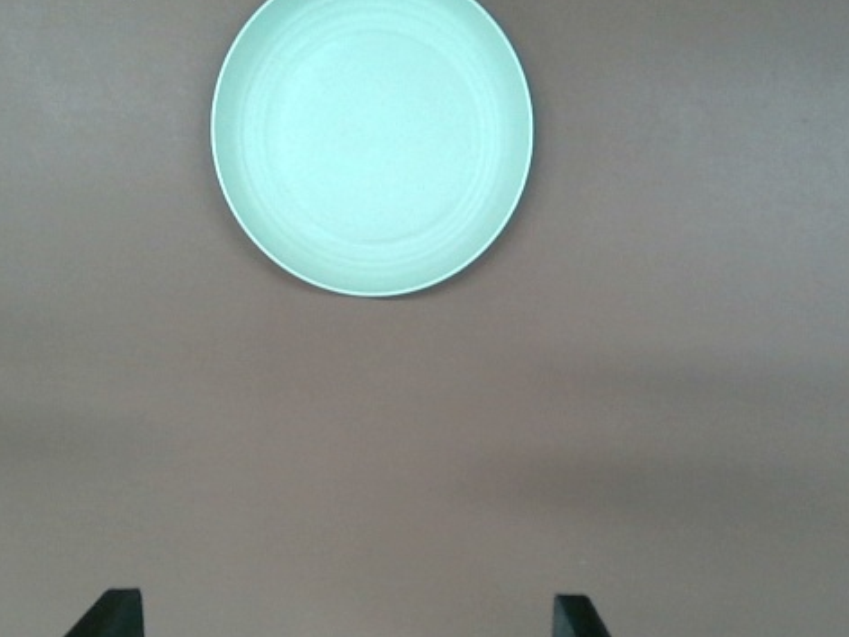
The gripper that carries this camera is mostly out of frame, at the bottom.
- Straight-line distance, gripper fingertips to the plate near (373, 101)?
(A) 212 millimeters (B) 416 millimeters
- (B)
